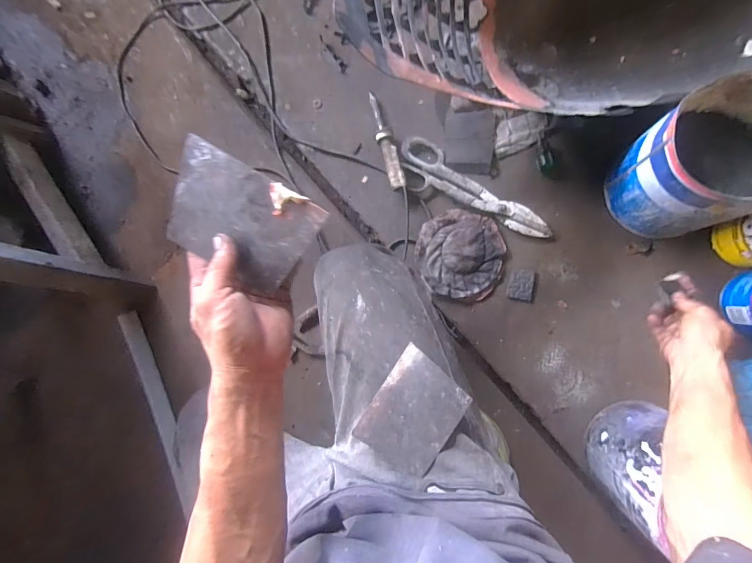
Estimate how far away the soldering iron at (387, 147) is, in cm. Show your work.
Edge pixels: (371, 92), (399, 189)
Physical size across the line of sight: about 17.8 cm
Size in pixels = sqrt((399 - 371)^2 + (189 - 92)^2) = 101 px
Focal length: about 380 px
Depth = focal length * physical size / size in pixels = 380 * 17.8 / 101 = 67.0 cm
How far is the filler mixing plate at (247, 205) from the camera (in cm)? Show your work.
Edge pixels: (183, 147), (322, 227)
Physical size across the line of sight: about 13.0 cm
Size in pixels = sqrt((322 - 183)^2 + (227 - 147)^2) = 160 px
Depth = focal length * physical size / size in pixels = 380 * 13.0 / 160 = 30.9 cm
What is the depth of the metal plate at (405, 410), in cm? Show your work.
Edge pixels: (440, 368), (378, 462)
Physical size across the line of sight: about 12.3 cm
Size in pixels = sqrt((440 - 378)^2 + (462 - 368)^2) = 113 px
Depth = focal length * physical size / size in pixels = 380 * 12.3 / 113 = 41.4 cm
